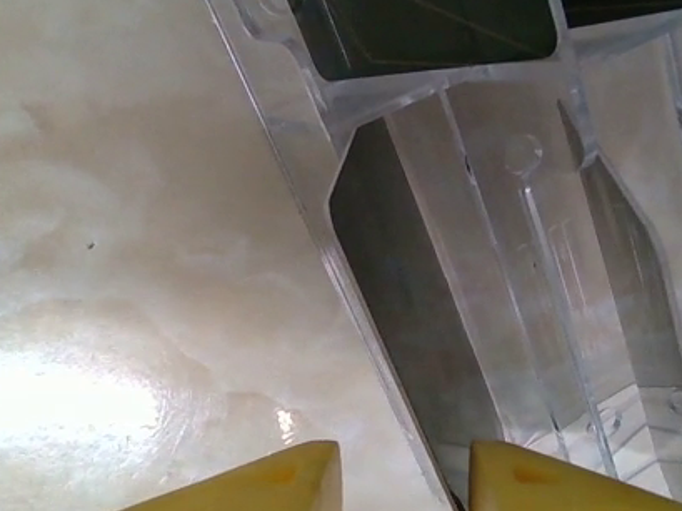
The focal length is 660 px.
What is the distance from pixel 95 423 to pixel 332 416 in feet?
0.15

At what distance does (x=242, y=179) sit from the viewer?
0.395 feet

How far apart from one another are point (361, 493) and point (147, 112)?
0.09 m

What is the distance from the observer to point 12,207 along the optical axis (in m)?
0.11

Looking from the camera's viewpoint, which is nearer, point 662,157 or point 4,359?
point 4,359

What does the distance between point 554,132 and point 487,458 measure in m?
0.08

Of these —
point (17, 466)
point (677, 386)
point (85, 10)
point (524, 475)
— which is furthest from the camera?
point (677, 386)

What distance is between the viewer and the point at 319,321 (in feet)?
0.44

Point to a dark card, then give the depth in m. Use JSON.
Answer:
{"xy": [411, 301], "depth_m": 0.133}

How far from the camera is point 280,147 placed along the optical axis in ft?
0.40

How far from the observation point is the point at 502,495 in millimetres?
73

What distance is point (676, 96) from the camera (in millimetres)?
140

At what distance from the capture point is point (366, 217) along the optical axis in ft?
0.41

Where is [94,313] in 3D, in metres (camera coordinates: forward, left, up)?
(0.121, 0.043, -0.010)

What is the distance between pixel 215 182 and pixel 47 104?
0.03 m

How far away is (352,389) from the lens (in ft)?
0.46

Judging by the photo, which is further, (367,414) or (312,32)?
(367,414)

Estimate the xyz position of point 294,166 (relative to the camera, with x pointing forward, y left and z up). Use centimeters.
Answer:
(12.2, 0.8, 1.7)
